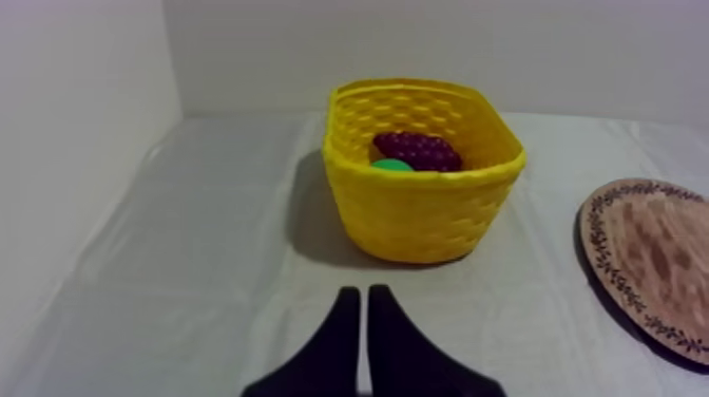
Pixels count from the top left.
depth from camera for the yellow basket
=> around 343 millimetres
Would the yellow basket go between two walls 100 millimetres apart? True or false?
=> false
